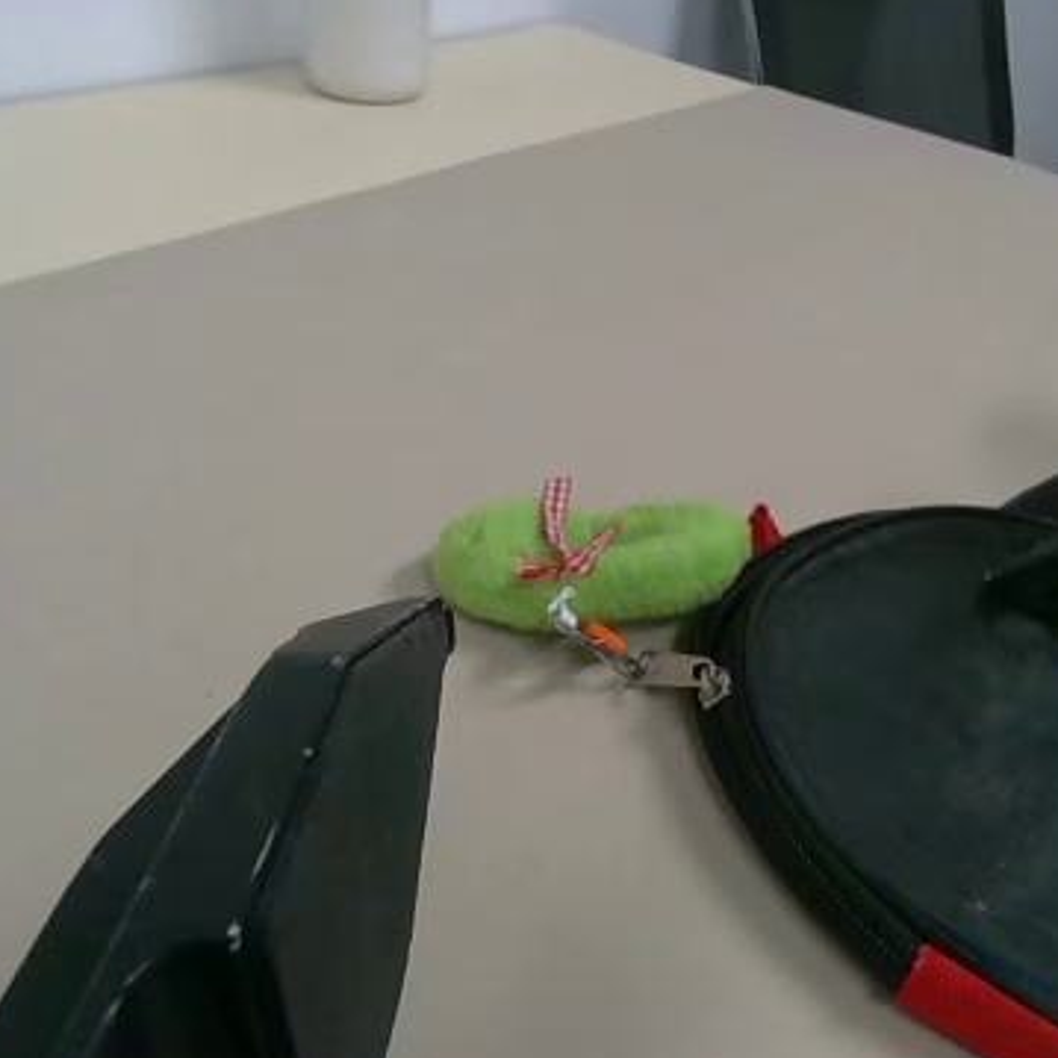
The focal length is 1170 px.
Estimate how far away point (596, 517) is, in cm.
31.8
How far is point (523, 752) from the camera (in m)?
0.273
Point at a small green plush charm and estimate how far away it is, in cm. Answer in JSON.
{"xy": [652, 561], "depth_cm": 30.3}
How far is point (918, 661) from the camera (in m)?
0.298
